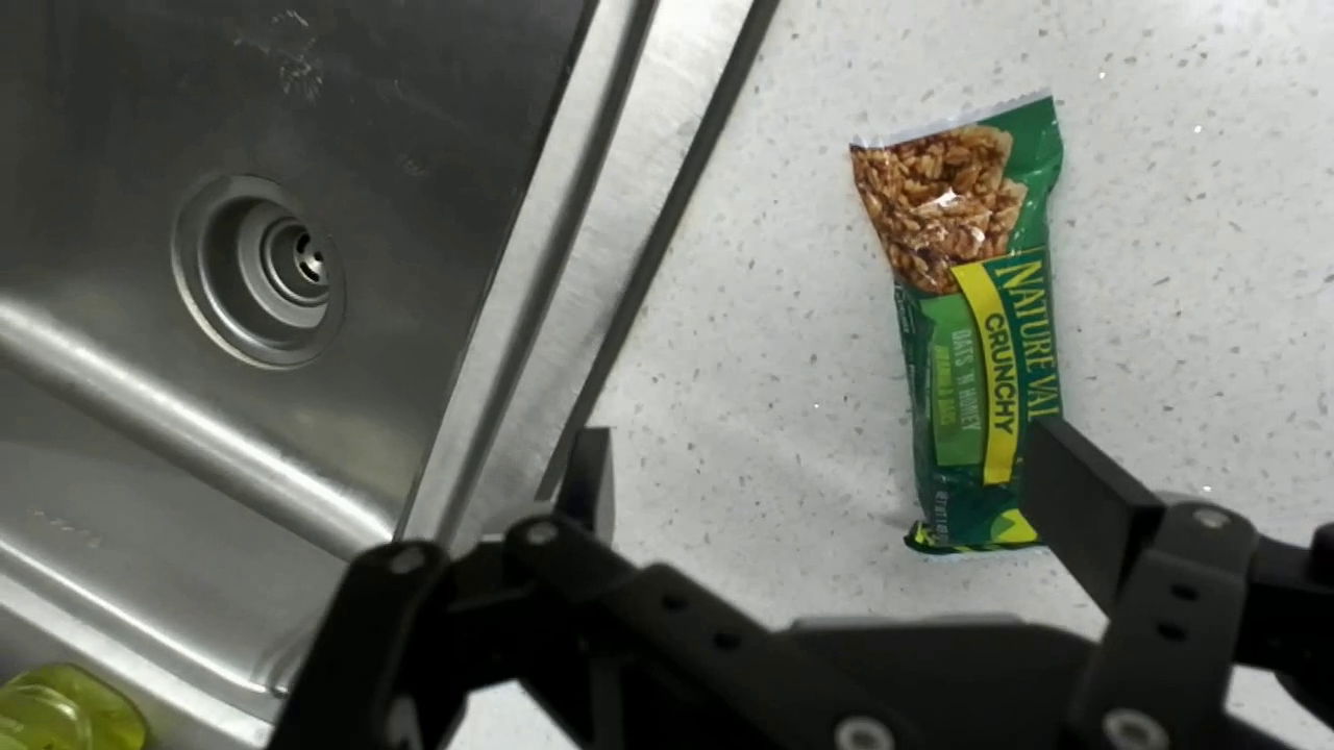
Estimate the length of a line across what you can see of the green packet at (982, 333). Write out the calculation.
Actual span ≈ 12.6 cm
Opposite edges: (952, 122), (1013, 547)
Span in pixels = √((1013 - 952)² + (547 - 122)²) = 429 px
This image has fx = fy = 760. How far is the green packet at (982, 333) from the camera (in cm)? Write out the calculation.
Depth = focal length × actual span / span in pixels = 760 × 12.6 / 429 = 22.3 cm
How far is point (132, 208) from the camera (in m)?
0.45
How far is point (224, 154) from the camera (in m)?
0.42
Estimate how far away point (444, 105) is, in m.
0.38
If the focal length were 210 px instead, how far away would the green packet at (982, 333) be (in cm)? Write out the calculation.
Depth = focal length × actual span / span in pixels = 210 × 12.6 / 429 = 6.2 cm
